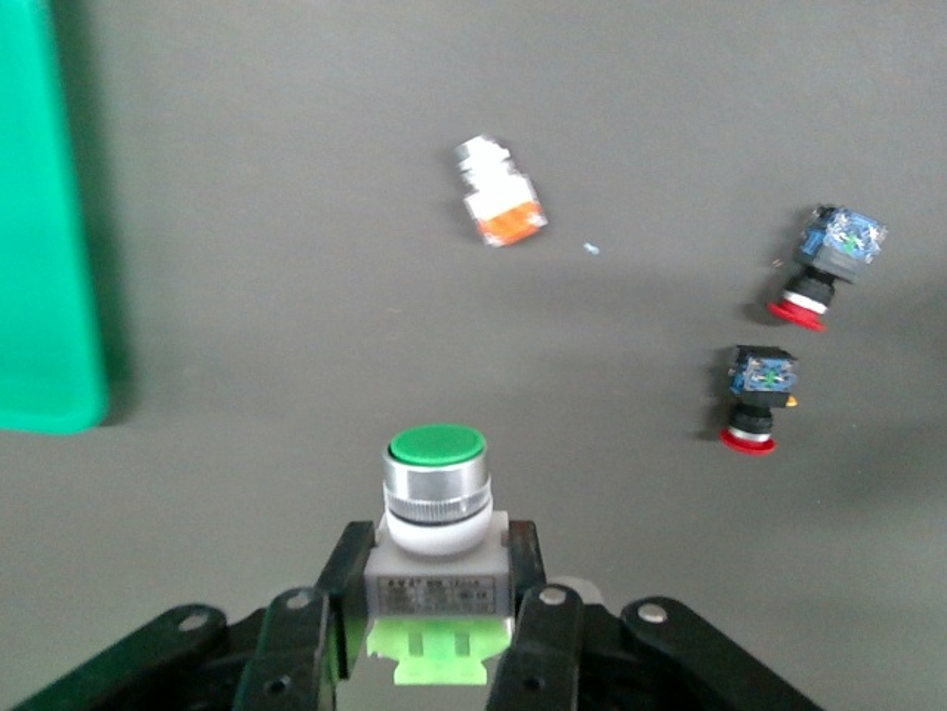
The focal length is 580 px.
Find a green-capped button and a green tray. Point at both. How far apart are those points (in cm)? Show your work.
Green-capped button: pixel (429, 445), depth ≈ 13.8 cm
Green tray: pixel (51, 351), depth ≈ 42.9 cm
Offset across the image ≈ 31.2 cm
Depth offset = 42.9 - 13.8 = 29.1 cm
Total distance = sqrt(offset across the image^2 + depth offset^2) = sqrt(31.2^2 + 29.1^2) = 42.7 cm
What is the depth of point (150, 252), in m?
0.399
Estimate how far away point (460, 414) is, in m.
0.446
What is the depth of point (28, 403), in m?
0.430
